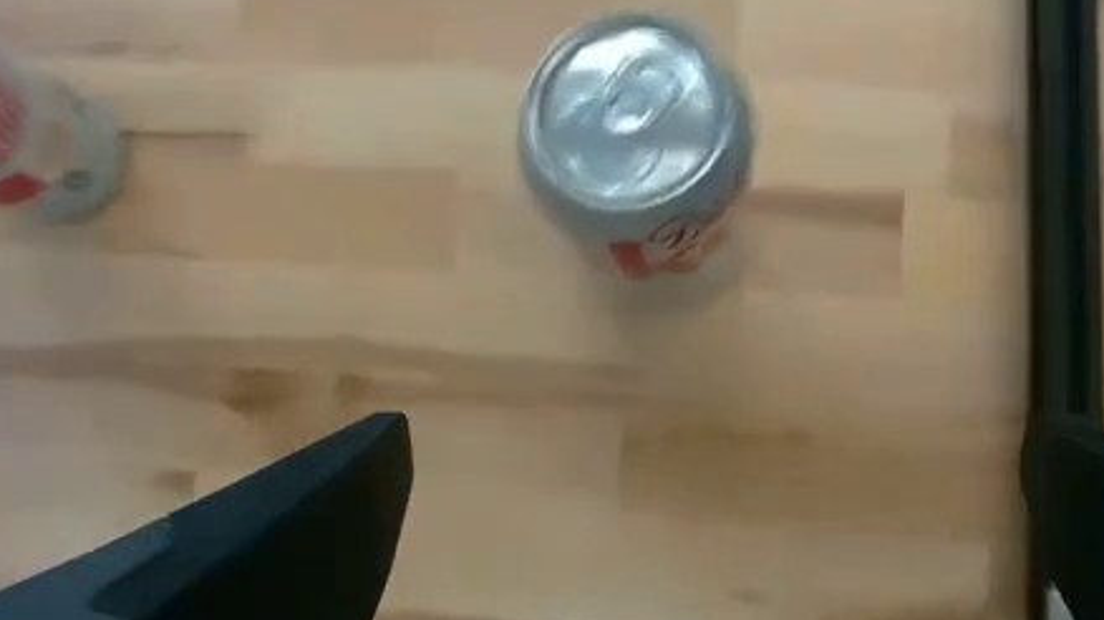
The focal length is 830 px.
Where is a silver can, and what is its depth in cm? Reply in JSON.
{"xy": [638, 139], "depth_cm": 20.8}
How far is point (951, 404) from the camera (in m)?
0.318
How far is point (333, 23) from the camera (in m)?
0.357
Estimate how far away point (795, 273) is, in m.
0.329
